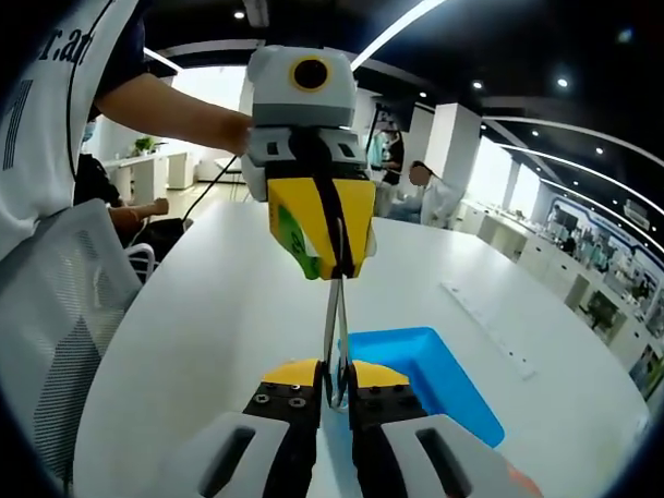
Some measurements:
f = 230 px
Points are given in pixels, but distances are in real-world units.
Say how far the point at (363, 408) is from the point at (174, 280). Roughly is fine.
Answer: Around 36 centimetres
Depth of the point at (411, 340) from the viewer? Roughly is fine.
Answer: Around 24 centimetres
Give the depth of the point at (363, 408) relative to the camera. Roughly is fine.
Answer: Around 7 centimetres
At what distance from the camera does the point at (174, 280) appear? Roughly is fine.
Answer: Around 30 centimetres
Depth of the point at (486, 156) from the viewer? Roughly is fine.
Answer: Around 381 centimetres
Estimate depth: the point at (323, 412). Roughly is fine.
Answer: Around 18 centimetres
